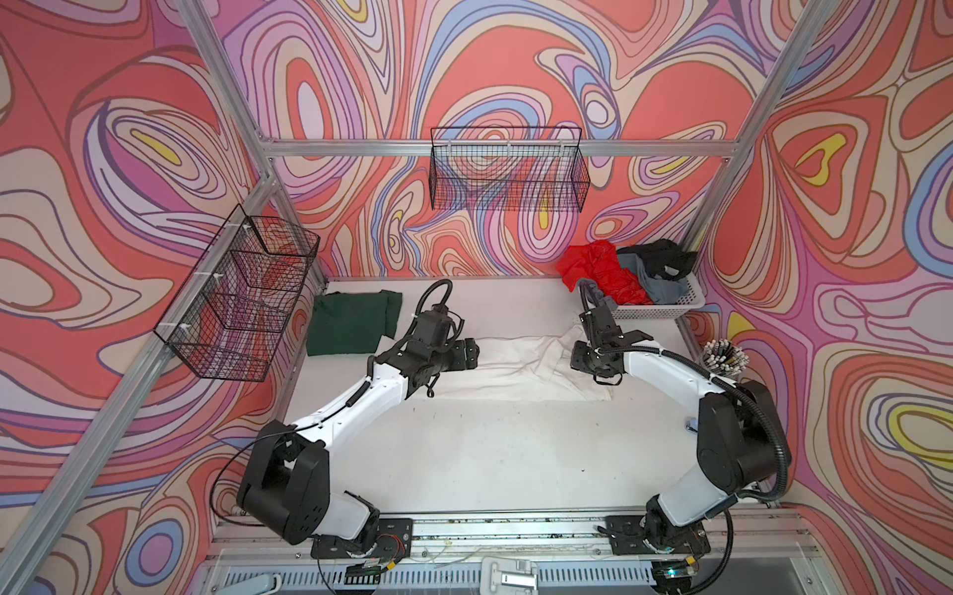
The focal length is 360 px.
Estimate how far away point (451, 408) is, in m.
0.944
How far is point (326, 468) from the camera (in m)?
0.438
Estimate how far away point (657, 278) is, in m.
1.109
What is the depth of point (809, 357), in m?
0.740
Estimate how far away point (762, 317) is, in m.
0.866
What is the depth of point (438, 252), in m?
1.209
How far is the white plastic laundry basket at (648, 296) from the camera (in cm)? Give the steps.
True size ≈ 14.4 cm
Opposite edges: (648, 272), (648, 321)
Size in pixels = 321 - 272 = 49 px
Depth = focal length * true size / size in pixels = 360 * 14.4 / 49 = 105.8 cm
